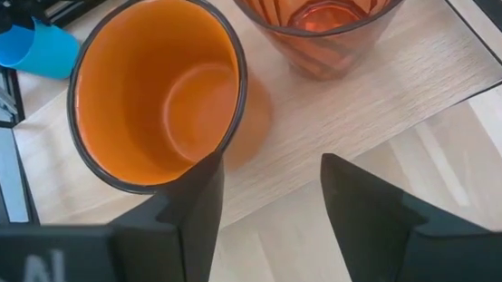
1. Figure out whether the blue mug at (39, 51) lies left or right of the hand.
The answer is left.
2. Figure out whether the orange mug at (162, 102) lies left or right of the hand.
The answer is left.
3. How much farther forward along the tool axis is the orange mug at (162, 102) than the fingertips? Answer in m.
Still 0.134 m.
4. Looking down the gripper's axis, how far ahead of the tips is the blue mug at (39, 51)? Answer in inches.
Approximately 12.7 in.
